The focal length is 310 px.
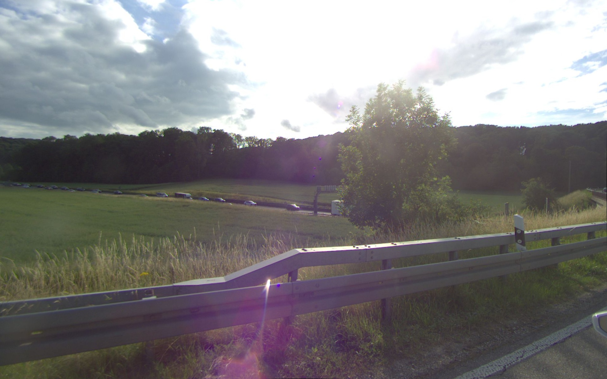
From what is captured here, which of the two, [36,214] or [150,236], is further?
[36,214]

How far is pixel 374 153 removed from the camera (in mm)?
13725

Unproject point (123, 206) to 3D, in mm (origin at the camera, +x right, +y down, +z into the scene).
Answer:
(-40097, 3057, 68421)

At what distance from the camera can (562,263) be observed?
6.28 metres

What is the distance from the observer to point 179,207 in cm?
6795

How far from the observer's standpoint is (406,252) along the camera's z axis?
392 cm

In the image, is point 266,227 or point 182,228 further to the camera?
point 266,227

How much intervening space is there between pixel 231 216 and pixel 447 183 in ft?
147

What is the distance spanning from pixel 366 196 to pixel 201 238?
22184mm

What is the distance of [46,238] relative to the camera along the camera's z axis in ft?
83.8

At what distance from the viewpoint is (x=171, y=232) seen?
34.0 m

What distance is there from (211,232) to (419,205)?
25.5m

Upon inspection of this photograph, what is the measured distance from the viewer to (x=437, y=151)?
42.4 feet

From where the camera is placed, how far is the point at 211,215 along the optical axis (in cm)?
5539

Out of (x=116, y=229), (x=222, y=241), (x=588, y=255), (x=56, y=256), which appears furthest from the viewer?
(x=116, y=229)

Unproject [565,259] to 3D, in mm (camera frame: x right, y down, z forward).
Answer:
(5523, 1376, 6610)

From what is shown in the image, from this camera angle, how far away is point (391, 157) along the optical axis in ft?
41.2

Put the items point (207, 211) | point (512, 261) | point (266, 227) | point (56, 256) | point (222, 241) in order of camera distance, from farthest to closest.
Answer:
point (207, 211) → point (266, 227) → point (222, 241) → point (56, 256) → point (512, 261)

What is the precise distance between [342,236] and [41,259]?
27418mm

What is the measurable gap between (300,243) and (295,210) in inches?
1298

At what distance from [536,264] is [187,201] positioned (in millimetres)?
80618

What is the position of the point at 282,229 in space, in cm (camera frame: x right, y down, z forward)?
(-293, 458, 3932)

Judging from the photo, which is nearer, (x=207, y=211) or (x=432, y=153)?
(x=432, y=153)
